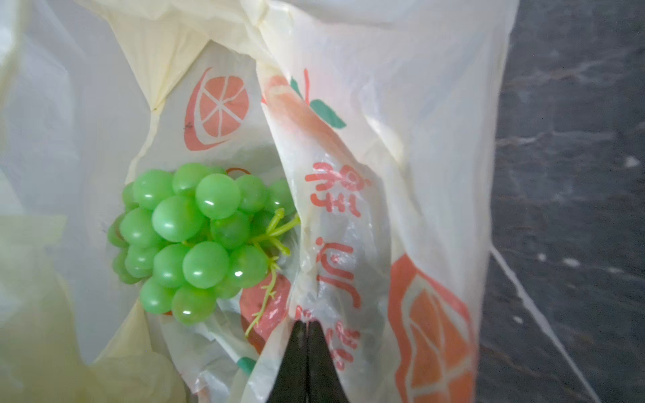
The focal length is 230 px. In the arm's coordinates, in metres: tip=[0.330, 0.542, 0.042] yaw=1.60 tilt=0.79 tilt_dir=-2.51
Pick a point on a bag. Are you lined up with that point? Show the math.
Bag: pixel (236, 99)
Where the gripper would land if lowered straight down: (327, 315)
Offset right in the picture ≈ -0.062 m
Offset up in the picture ≈ 0.124 m
Picture right, in the arm's axes = (cos(yaw), sin(yaw)) = (cos(1.60), sin(1.60)) = (-0.029, 1.000)
Picture up, in the arm's axes = (-sin(yaw), cos(yaw)) = (-1.000, -0.029)
Move = offset right × picture right + offset up × picture up = -0.062 × (-0.029, 1.000) + 0.124 × (-1.000, -0.029) = (-0.122, -0.066) m
New position = tip + move = (0.330, 0.542) + (-0.122, -0.066) = (0.208, 0.476) m
Distance to move = √((-0.122)² + (-0.066)²) = 0.139 m
Lined up (within 0.02 m)? 0.139 ≥ 0.02, so no
